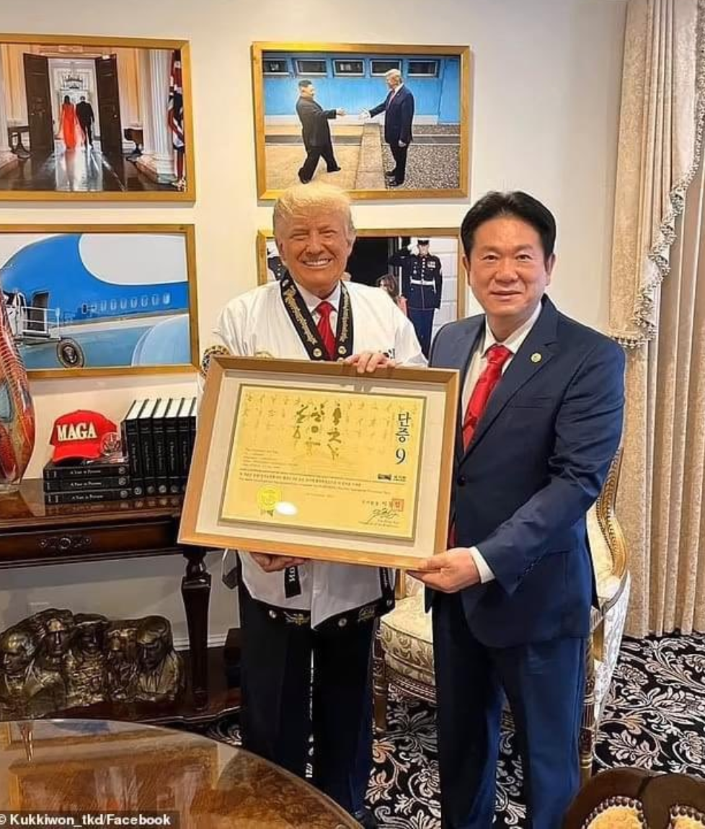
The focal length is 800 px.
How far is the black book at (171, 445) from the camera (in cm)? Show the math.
Endpoints: (173, 399), (171, 492)
Real span ≈ 29.5 cm
Span in pixels = √((173 - 171)² + (492 - 399)²) = 93 px
Distance = focal length × real span / span in pixels = 800 × 29.5 / 93 = 253.8 cm
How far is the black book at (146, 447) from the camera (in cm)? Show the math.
Endpoints: (154, 399), (144, 493)
Real span ≈ 30.0 cm
Span in pixels = √((154 - 144)² + (493 - 399)²) = 95 px
Distance = focal length × real span / span in pixels = 800 × 30.0 / 95 = 252.6 cm
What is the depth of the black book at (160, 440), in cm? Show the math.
Endpoints: (159, 399), (159, 492)
Real span ≈ 29.4 cm
Span in pixels = 492 - 399 = 93 px
Distance = focal length × real span / span in pixels = 800 × 29.4 / 93 = 252.9 cm
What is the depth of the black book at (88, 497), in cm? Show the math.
Endpoints: (44, 499), (131, 495)
Real span ≈ 27.0 cm
Span in pixels = √((131 - 44)² + (499 - 495)²) = 87 px
Distance = focal length × real span / span in pixels = 800 × 27.0 / 87 = 248.3 cm
